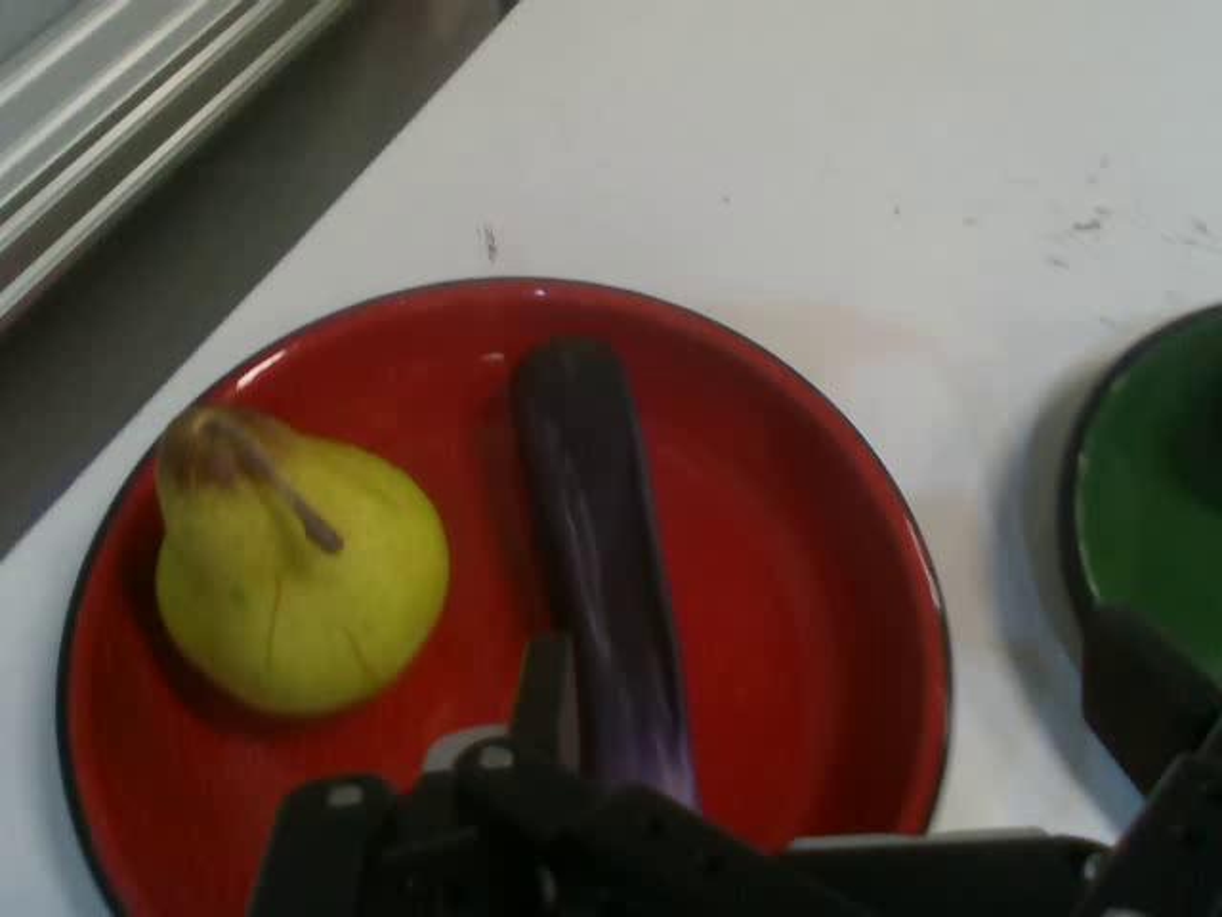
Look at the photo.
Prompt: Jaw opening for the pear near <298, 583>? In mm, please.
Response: Approximately 74 millimeters

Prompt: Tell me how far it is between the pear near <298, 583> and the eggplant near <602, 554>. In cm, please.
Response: Approximately 8.8 centimeters

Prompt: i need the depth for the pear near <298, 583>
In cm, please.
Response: Approximately 28.7 centimeters

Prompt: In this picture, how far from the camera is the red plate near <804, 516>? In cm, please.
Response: Approximately 37.0 centimeters

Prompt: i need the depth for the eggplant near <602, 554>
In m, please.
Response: Approximately 0.333 meters

